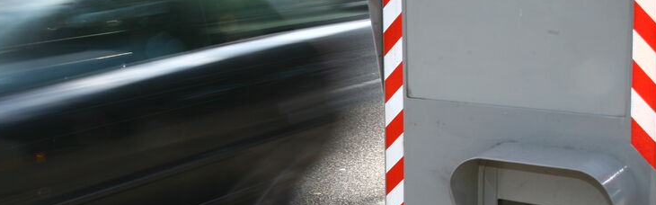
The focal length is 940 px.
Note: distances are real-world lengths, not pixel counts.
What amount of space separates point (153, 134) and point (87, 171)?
18.3 inches

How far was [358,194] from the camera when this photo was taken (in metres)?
6.20

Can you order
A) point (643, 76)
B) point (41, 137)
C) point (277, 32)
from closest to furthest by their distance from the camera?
point (643, 76)
point (41, 137)
point (277, 32)

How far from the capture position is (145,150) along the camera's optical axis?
441 centimetres

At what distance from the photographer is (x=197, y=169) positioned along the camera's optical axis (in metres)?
4.72

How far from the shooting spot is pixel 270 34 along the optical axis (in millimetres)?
5493

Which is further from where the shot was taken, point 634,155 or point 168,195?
point 168,195

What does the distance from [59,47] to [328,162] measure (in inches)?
86.6

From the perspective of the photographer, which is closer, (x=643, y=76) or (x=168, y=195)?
(x=643, y=76)

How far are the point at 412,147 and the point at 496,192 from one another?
25 centimetres

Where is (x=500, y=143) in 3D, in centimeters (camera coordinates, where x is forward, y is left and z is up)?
(229, -40, -10)

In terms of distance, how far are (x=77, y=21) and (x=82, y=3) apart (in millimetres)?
137

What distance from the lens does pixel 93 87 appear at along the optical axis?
431cm

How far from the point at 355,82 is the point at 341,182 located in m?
0.74

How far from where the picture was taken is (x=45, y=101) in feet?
13.3

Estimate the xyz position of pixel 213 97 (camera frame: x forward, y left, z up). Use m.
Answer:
(4.87, 0.59, 0.03)

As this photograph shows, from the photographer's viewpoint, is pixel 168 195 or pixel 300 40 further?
pixel 300 40

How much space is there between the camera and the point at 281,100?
535 cm

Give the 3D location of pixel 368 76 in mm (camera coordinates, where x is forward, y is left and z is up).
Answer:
(6204, -259, 166)

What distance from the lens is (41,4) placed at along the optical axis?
4.68 m

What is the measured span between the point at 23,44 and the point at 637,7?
3.17 metres

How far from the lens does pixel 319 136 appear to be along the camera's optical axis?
18.5ft

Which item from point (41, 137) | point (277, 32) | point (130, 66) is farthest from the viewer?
point (277, 32)
